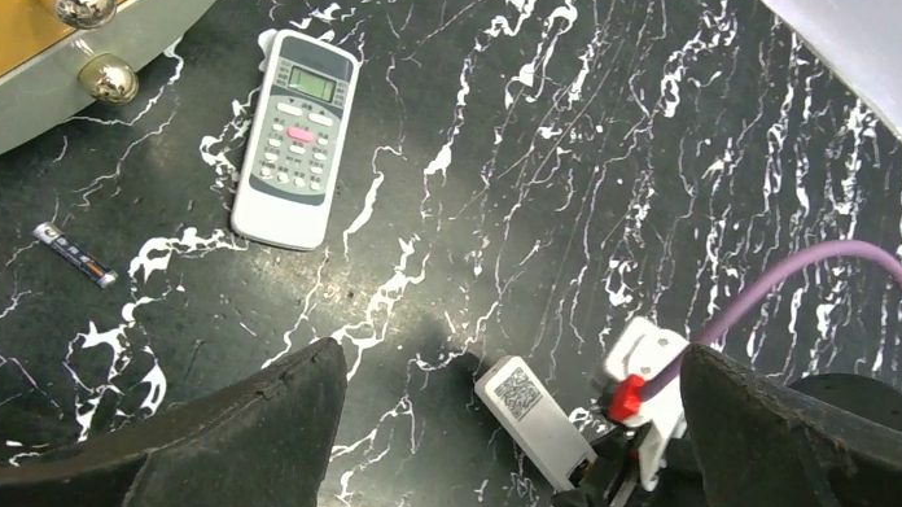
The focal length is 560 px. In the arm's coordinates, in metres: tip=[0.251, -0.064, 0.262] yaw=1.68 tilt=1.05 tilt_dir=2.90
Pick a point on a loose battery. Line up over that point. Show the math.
Loose battery: pixel (74, 254)
Where the gripper would land: (318, 341)
Gap right in the image ≈ -0.130 m
Gap up in the image ≈ 0.047 m
Image right, in the arm's axes = (cos(yaw), sin(yaw)) = (cos(1.68), sin(1.68)) = (-0.109, 0.994)
Image up, in the arm's axes = (-sin(yaw), cos(yaw)) = (-0.994, -0.109)
Move = gap right × image right + gap up × image up = -0.130 × (-0.109, 0.994) + 0.047 × (-0.994, -0.109) = (-0.033, -0.134) m
Target = tip + move = (0.251, -0.064) + (-0.033, -0.134) = (0.218, -0.198) m
Length of the move = √((-0.033)² + (-0.134)²) = 0.138 m
Lined up before moving (within 0.02 m)? 0.138 ≥ 0.02, so no
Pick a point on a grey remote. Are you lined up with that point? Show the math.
Grey remote: pixel (296, 138)
Where the gripper would land: (318, 341)
Gap right in the image ≈ -0.021 m
Gap up in the image ≈ 0.125 m
Image right, in the arm's axes = (cos(yaw), sin(yaw)) = (cos(1.68), sin(1.68)) = (-0.109, 0.994)
Image up, in the arm's axes = (-sin(yaw), cos(yaw)) = (-0.994, -0.109)
Move = gap right × image right + gap up × image up = -0.021 × (-0.109, 0.994) + 0.125 × (-0.994, -0.109) = (-0.122, -0.034) m
Target = tip + move = (0.251, -0.064) + (-0.122, -0.034) = (0.129, -0.098) m
Length of the move = √((-0.122)² + (-0.034)²) = 0.127 m
Lined up (within 0.02 m)? 0.127 ≥ 0.02, so no
